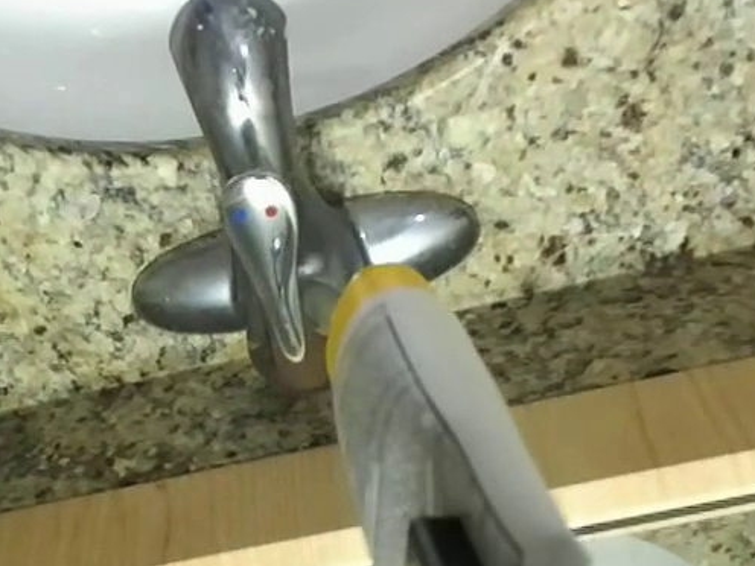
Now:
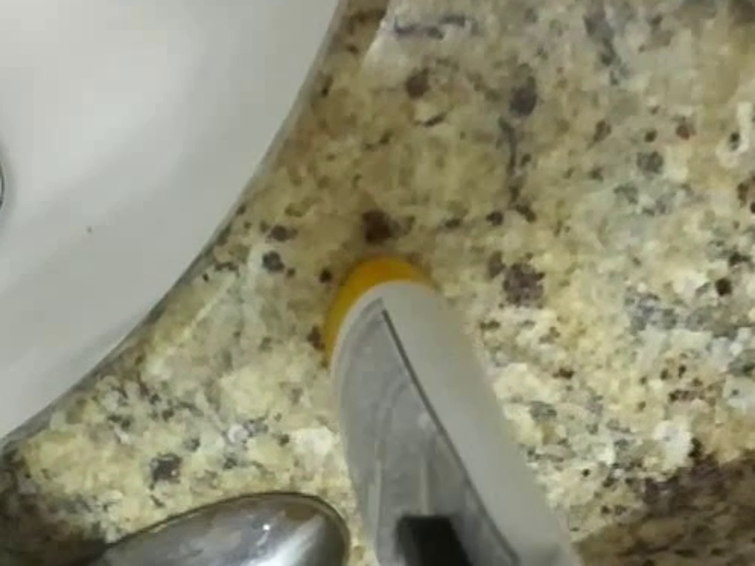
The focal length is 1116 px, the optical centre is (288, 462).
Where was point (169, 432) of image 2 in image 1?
[408, 141]
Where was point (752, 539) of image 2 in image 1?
[700, 297]
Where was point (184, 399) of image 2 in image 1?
[425, 124]
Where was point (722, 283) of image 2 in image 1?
[735, 150]
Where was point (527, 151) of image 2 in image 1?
[666, 41]
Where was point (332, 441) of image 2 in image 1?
[493, 176]
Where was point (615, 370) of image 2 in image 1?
[661, 182]
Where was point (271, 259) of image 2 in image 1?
[507, 57]
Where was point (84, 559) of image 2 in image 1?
[326, 202]
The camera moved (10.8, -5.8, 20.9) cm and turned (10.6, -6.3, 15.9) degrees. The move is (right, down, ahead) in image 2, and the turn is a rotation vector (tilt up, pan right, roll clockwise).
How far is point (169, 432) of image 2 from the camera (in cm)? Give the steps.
Match in image 1: (408, 141)
Lens distortion: small
Corrected for the turn = (408, 141) rotated by (-10.6, 6.3, -15.9) degrees = (463, 314)
Disparity in x = 463 − 169 = 294 px
Pixels from centre = 463 − 288 = 175 px
Depth = (focal length × move right − pixels from centre × move ahead) / disparity = (1116 × 10.8 − 175 × 20.9) / 294 = (12052.8 − 3657.5) / 294 = 8395.3 / 294 = 28.6 cm
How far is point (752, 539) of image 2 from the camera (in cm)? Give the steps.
Match in image 1: (700, 297)
Lens distortion: small
Corrected for the turn = (700, 297) rotated by (-10.6, 6.3, -15.9) degrees = (800, 373)
Disparity in y = 373 − 539 = -166 px
Pixels from centre = 373 − 462 = -89 px
Depth = (focal length × move down − pixels from centre × move ahead) / disparity = (1116 × (-5.8) − (-89) × 20.9) / (-166) = (-6472.8 − (-1860.1)) / (-166) = -4612.7 / (-166) = 27.8 cm
